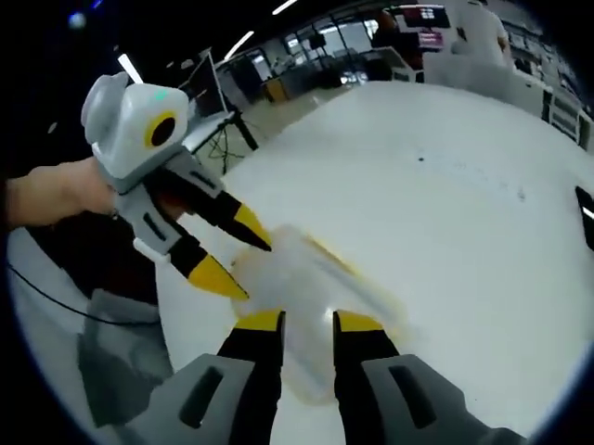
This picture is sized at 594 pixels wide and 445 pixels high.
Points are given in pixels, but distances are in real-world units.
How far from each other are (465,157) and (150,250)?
461mm

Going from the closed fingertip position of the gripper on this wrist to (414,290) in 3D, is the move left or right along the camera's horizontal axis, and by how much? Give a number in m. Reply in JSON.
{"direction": "right", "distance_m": 0.109}

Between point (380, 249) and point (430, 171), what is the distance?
0.570 ft

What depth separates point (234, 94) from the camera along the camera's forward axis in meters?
3.898

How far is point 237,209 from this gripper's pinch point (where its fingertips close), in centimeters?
10.6

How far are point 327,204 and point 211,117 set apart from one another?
0.634m

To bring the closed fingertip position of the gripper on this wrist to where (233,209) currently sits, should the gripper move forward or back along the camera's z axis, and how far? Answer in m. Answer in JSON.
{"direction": "forward", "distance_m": 0.036}

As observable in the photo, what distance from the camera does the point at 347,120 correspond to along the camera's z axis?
0.506 meters

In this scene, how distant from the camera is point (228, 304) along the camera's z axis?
10.44 inches

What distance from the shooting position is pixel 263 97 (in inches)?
164.58

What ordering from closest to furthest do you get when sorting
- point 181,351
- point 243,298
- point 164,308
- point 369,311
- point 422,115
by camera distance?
point 243,298, point 369,311, point 181,351, point 164,308, point 422,115

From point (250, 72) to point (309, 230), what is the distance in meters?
5.337

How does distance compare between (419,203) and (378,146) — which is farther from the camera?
(378,146)

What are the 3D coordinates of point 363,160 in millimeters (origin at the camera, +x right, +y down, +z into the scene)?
(113, -126, 359)

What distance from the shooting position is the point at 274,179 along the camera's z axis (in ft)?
1.431

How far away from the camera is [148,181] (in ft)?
0.389

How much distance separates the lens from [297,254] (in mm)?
278

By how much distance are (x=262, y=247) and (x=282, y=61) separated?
5.370 metres

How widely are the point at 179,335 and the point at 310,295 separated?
256 mm

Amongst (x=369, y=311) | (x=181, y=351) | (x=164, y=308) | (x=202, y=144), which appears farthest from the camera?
(x=202, y=144)

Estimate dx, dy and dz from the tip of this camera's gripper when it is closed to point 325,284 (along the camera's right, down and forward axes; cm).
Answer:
(1.3, 1.7, 10.7)

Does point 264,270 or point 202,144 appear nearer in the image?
point 264,270

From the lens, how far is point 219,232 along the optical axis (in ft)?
1.282

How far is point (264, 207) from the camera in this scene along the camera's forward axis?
0.383m

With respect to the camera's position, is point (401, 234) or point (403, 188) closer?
point (401, 234)

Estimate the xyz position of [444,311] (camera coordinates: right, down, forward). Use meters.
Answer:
(0.147, 0.091, 0.156)

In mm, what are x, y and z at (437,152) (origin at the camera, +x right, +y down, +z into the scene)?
(253, -140, 297)
